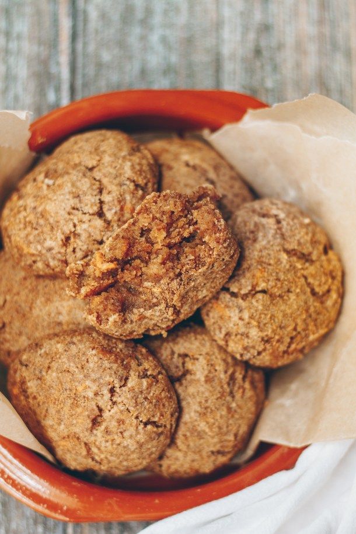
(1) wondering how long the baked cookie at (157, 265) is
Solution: 5.5 cm.
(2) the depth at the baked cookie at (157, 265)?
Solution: 25.8 cm.
